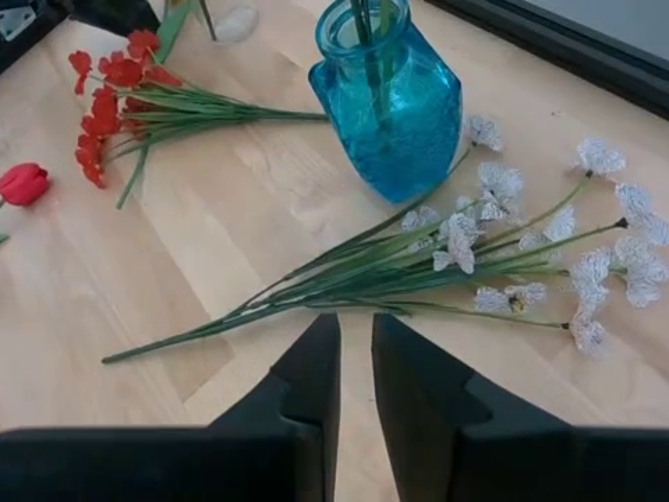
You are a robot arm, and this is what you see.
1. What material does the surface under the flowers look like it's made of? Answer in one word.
Wood
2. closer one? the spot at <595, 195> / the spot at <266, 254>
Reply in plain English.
Closer: the spot at <595, 195>
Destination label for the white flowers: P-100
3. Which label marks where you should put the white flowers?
P-100
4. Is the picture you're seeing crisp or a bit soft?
A bit soft
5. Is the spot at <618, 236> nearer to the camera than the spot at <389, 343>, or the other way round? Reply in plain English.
Should be the spot at <389, 343>.
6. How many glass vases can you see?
Just one
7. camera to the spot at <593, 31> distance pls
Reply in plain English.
I'd say 30.4 centimetres.
